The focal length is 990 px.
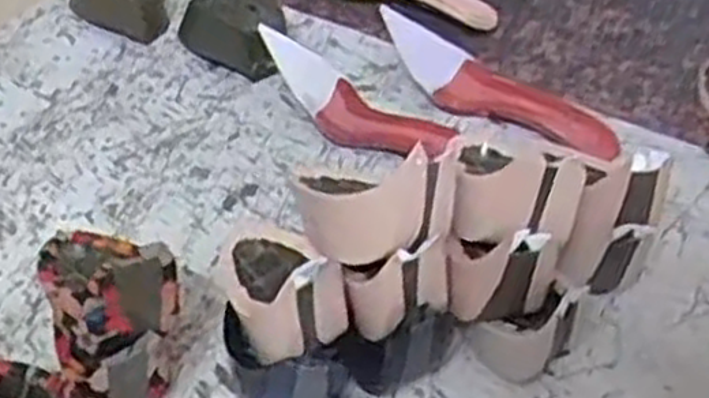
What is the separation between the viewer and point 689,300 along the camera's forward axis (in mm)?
821

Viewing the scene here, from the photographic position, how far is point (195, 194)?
0.84m

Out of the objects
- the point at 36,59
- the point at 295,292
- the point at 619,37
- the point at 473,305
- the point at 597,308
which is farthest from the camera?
the point at 619,37

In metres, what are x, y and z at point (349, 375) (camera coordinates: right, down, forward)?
(-0.005, 0.122, 0.698)

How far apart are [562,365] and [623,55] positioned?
0.45m

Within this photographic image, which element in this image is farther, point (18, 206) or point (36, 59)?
point (36, 59)

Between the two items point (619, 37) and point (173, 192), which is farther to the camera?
point (619, 37)

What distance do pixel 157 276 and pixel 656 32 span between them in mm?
739

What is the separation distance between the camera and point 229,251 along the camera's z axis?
0.69 metres

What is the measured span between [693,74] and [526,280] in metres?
0.47

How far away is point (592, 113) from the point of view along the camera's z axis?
96.2cm

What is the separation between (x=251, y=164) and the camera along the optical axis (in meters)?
0.87

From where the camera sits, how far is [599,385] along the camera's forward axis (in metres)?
0.74

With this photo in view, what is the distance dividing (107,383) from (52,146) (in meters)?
0.32

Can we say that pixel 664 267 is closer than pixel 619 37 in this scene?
Yes

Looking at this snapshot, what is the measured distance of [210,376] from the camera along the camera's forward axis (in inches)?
27.30

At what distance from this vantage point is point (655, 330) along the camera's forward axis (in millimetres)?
789

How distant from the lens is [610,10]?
3.833 feet

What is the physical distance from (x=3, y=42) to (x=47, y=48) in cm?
4.8

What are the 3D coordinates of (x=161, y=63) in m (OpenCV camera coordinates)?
(-0.190, -0.134, 0.956)

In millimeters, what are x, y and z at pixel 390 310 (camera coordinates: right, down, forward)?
(22, 72, 653)

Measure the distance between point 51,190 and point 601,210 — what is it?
0.44m

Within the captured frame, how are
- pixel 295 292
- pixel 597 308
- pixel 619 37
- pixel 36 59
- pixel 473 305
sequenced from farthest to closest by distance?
pixel 619 37
pixel 36 59
pixel 597 308
pixel 473 305
pixel 295 292
